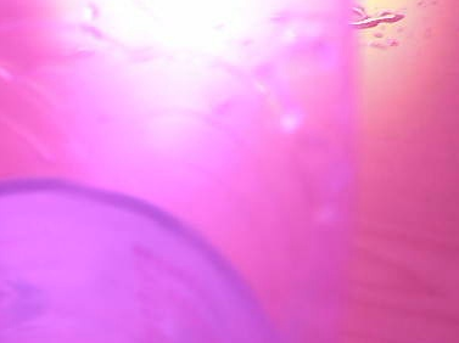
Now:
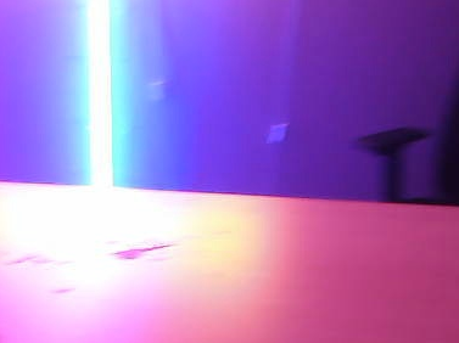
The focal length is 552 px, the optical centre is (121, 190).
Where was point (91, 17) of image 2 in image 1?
out of view
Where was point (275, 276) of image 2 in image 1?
out of view
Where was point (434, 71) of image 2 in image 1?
out of view
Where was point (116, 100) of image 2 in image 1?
out of view
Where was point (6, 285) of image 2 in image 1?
[122, 98]
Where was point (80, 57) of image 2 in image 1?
out of view
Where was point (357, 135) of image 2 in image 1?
out of view
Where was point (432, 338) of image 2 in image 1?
out of view
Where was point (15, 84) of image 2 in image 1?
out of view
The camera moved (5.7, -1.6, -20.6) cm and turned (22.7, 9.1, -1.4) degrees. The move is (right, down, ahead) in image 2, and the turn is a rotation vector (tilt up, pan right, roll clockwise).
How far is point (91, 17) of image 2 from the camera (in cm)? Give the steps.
In image 1: out of view, so can't triangulate
Depth by eye ≈ 179.6 cm
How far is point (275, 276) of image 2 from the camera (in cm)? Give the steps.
In image 1: out of view, so can't triangulate
Depth by eye ≈ 51.9 cm
